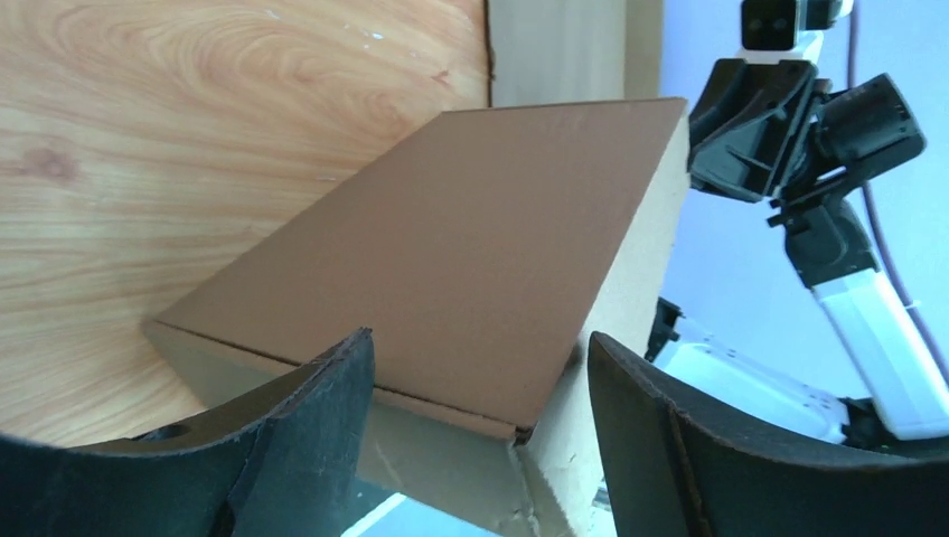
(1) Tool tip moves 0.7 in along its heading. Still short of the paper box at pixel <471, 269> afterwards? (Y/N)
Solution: Y.
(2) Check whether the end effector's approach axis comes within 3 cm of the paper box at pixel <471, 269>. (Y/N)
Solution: Y.
